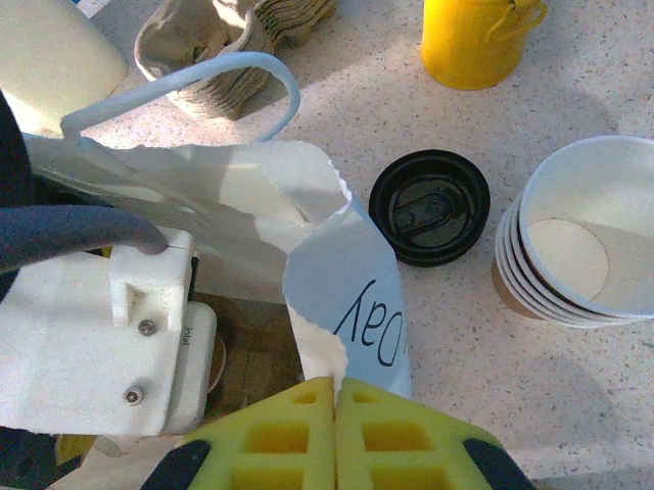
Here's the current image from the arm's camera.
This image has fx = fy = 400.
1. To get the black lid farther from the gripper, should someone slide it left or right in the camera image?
right
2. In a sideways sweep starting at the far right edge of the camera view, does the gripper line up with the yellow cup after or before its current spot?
before
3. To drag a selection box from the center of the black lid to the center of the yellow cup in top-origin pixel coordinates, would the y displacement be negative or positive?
negative
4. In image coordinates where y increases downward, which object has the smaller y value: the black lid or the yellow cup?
the yellow cup
